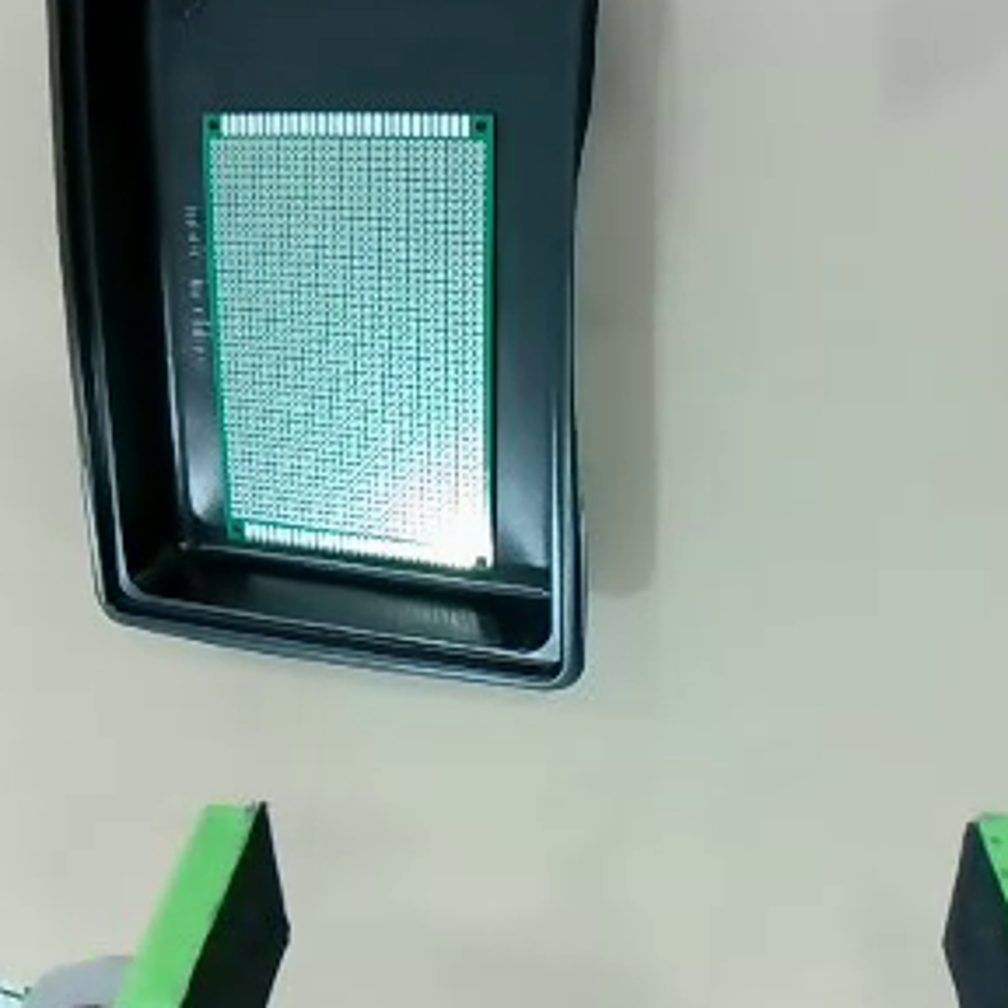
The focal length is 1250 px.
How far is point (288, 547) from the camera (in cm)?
34.7
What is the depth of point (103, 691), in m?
0.387
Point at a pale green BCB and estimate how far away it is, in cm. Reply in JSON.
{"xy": [344, 341], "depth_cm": 32.0}
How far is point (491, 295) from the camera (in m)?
0.305
